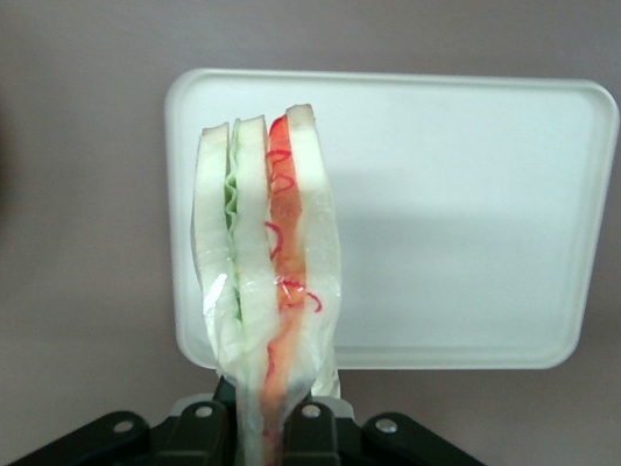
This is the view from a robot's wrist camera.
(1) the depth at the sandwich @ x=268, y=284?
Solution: 13.8 cm
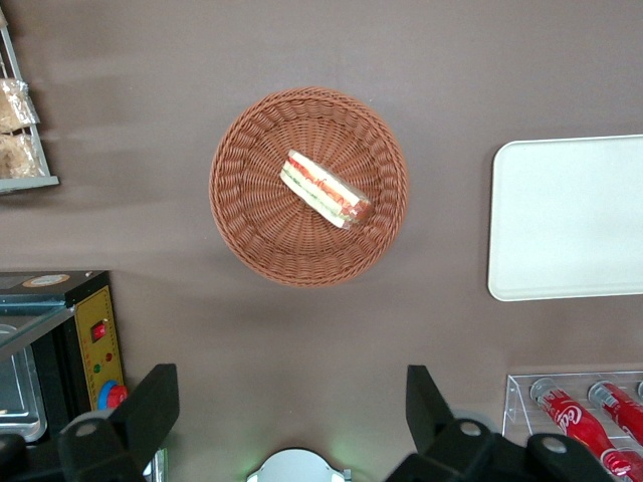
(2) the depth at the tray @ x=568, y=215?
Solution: 63.5 cm
